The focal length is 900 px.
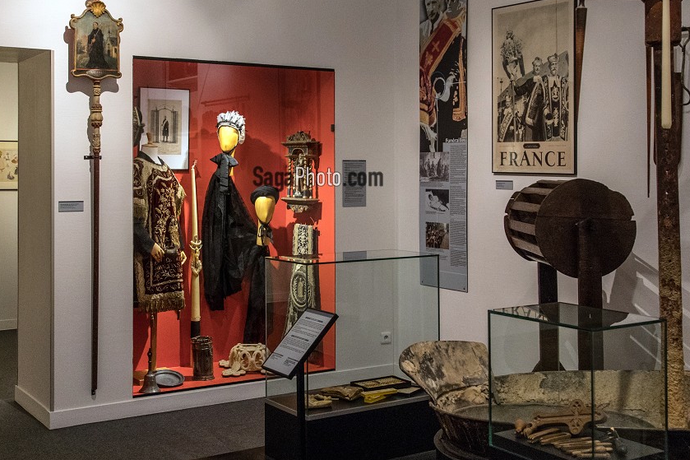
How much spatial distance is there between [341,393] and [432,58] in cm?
311

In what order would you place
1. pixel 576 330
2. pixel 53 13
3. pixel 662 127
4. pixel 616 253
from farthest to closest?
pixel 53 13 > pixel 616 253 > pixel 662 127 > pixel 576 330

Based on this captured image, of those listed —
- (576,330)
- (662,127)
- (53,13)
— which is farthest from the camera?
(53,13)

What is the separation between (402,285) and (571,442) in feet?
5.30

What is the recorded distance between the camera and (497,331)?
292cm

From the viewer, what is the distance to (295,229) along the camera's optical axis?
21.8ft

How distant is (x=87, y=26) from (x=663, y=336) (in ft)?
13.0

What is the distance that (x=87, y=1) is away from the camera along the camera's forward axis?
5.48 metres

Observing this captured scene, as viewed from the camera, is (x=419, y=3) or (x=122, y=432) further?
(x=419, y=3)

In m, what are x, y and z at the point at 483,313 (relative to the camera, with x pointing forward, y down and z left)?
(6.21, 0.56, -0.94)

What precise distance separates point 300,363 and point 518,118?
290cm

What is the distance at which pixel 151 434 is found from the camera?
548 centimetres

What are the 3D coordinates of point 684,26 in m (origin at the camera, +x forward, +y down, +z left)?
(4.68, -1.05, -1.76)

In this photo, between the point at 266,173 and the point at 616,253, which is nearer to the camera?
the point at 616,253

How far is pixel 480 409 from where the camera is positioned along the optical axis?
143 inches

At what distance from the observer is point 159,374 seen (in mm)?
6041

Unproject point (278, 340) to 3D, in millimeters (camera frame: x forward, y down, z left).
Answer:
(4141, 501, 304)

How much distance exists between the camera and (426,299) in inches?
175

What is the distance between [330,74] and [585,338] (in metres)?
4.35

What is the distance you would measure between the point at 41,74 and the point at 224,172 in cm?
137

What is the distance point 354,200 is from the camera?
22.3 feet

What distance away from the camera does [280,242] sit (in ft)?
21.5
